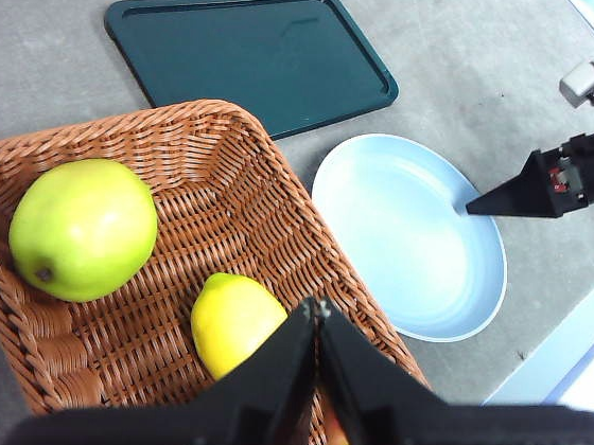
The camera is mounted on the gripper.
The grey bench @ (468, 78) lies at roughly 61 centimeters from the camera.
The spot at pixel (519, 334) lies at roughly 45 centimeters from the camera.
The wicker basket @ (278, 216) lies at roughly 35 centimeters from the camera.
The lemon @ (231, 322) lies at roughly 28 centimeters from the camera.
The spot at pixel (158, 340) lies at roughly 31 centimeters from the camera.
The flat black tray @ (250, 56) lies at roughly 47 centimeters from the camera.
